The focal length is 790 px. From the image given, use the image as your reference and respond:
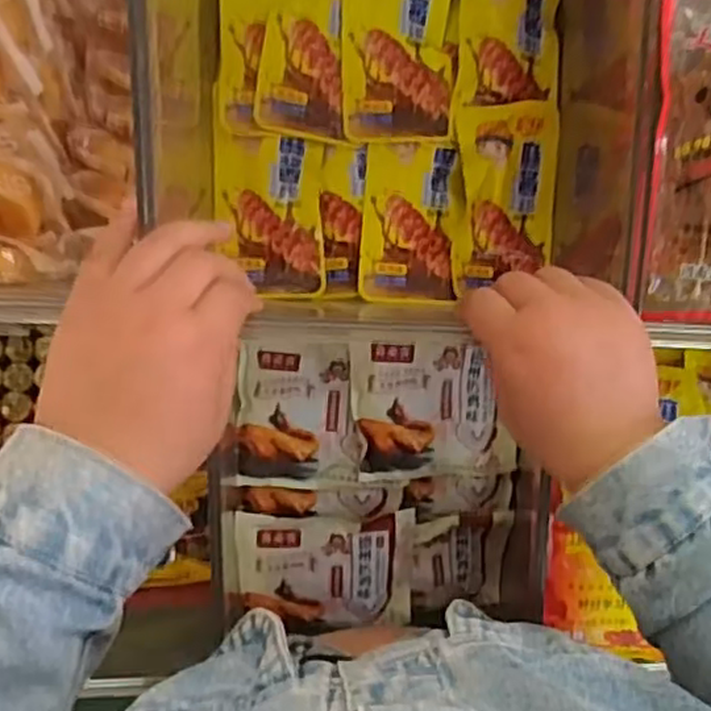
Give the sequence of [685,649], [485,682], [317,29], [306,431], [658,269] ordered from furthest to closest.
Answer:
[306,431] → [317,29] → [658,269] → [685,649] → [485,682]

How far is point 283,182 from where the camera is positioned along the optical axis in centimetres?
54.2

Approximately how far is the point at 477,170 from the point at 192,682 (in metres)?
0.363

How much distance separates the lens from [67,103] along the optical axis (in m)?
0.538

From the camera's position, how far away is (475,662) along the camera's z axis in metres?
0.296

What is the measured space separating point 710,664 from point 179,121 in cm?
44.3

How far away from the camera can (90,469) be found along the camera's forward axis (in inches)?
13.82

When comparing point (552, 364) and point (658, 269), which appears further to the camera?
point (658, 269)

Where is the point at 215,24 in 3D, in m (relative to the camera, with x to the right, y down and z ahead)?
(-0.085, -0.210, 0.545)

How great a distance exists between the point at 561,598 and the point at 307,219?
0.350 meters

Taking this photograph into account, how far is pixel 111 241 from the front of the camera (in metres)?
0.402

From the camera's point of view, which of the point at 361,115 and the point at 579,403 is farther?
the point at 361,115

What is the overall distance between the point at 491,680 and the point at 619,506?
0.358 feet

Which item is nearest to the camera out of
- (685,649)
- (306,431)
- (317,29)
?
(685,649)

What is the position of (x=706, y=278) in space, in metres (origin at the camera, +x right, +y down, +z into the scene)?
(0.191, -0.042, 0.407)

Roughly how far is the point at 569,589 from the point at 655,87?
0.385 metres

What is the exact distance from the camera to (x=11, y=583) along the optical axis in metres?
0.328

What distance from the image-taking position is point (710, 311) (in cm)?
41.5

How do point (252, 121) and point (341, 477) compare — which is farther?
point (341, 477)

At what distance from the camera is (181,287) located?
376 millimetres

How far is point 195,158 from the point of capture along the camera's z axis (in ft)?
1.780

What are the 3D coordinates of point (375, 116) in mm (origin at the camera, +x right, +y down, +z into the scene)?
(17, -156, 540)

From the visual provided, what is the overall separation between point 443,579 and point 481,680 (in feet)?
1.337
